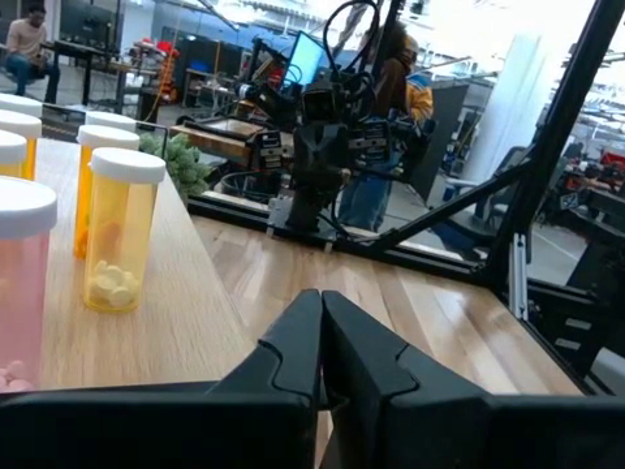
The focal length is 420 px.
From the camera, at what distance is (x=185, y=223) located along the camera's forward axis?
0.971 ft

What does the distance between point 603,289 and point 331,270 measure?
547 mm

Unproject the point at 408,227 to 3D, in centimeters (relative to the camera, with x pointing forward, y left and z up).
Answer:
(76.3, -16.9, 1.3)

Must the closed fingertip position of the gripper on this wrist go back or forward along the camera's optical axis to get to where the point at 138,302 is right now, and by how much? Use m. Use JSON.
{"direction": "forward", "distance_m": 0.081}

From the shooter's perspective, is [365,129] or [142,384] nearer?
[142,384]

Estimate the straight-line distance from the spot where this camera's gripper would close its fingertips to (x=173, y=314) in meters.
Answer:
0.107

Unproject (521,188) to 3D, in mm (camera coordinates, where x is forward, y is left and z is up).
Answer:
(730, -351, 78)

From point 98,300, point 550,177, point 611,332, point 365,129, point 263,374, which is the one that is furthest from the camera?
point 611,332

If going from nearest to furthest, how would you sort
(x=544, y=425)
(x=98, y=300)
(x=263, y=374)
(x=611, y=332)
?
(x=544, y=425)
(x=263, y=374)
(x=98, y=300)
(x=611, y=332)

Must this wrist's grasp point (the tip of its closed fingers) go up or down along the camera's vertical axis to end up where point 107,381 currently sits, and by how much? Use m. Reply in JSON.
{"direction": "down", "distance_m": 0.031}

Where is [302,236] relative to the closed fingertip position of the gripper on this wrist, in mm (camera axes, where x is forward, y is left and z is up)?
(638, 22, 16)

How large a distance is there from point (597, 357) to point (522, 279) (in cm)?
33.3

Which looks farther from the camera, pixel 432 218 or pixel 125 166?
pixel 432 218

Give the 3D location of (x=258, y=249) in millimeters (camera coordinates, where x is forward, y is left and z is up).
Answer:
(680, 88, -24)

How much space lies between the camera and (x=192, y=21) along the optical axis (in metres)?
4.643

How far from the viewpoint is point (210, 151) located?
5.632ft

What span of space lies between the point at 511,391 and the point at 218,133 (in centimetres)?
159.6

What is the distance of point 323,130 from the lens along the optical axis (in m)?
0.626

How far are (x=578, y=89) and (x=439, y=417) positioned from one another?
2.584 feet

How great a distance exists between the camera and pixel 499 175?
731 millimetres

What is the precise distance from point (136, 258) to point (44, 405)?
0.503 ft

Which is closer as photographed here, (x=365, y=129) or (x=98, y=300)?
(x=98, y=300)

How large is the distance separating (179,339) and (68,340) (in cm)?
4.2

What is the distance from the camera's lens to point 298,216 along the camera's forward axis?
0.757 m

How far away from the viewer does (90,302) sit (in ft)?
0.580

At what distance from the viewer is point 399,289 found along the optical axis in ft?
2.202

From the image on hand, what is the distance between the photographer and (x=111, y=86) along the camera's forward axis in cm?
482.6
